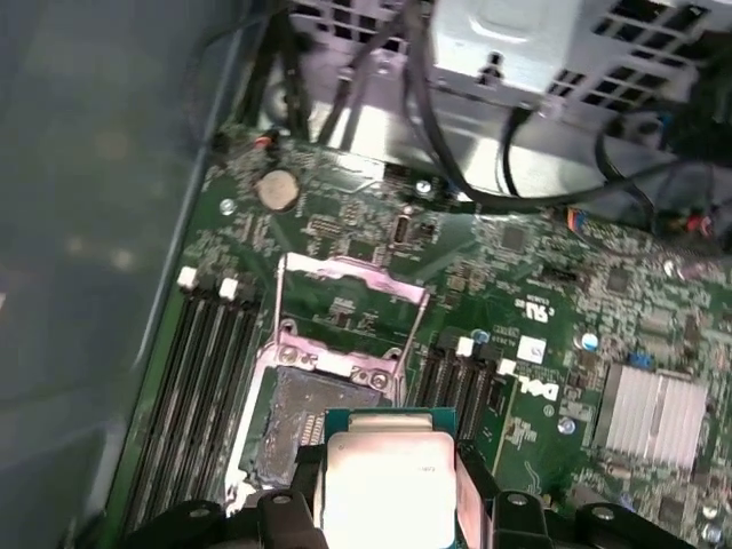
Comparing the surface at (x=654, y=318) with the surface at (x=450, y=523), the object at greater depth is the surface at (x=654, y=318).
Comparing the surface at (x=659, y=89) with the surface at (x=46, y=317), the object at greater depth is the surface at (x=659, y=89).
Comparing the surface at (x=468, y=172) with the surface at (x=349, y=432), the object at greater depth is the surface at (x=468, y=172).
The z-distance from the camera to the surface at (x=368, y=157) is 237 mm.
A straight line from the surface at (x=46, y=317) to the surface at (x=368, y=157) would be 159 mm long.
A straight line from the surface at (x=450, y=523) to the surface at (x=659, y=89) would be 218 mm long.
